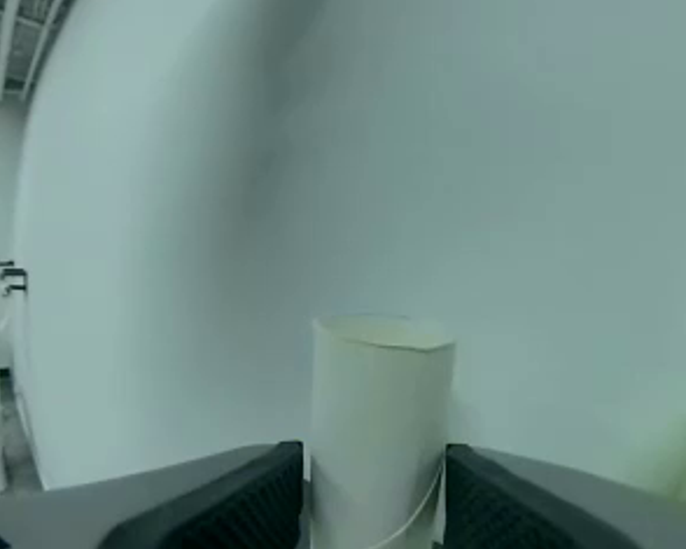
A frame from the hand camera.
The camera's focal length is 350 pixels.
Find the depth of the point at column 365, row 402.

It's 9.4 cm away.

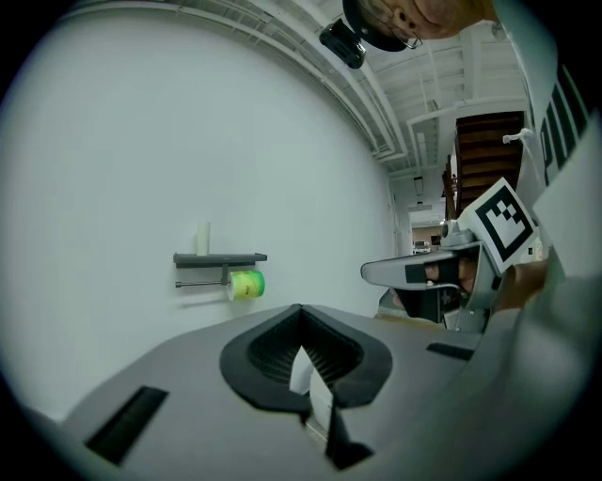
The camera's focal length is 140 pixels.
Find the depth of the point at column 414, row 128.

It's 122.7 cm away.

